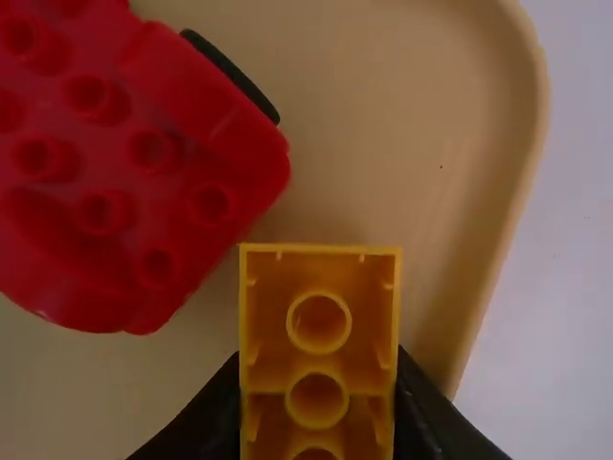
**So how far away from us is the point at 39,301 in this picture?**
I'd estimate 6.6 centimeters.

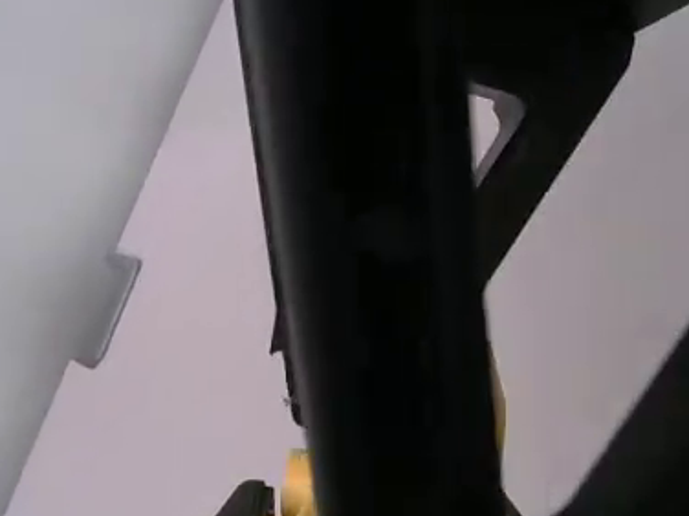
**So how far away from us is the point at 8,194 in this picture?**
I'd estimate 40.0 centimeters.

